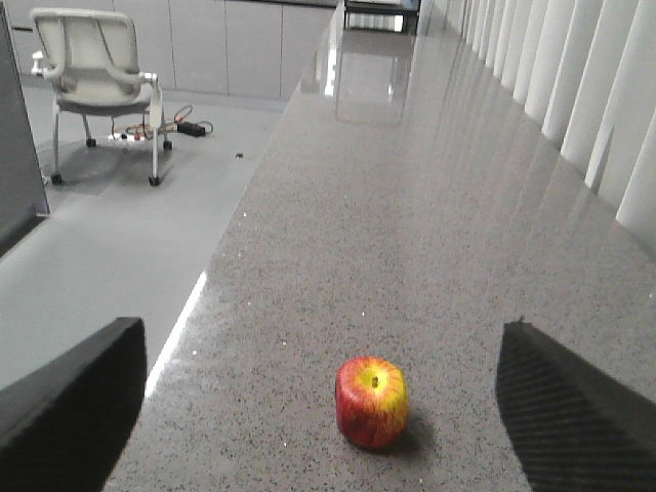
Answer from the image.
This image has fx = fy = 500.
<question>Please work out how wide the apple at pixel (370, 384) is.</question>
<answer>61 mm</answer>
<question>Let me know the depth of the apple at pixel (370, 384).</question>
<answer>451 mm</answer>
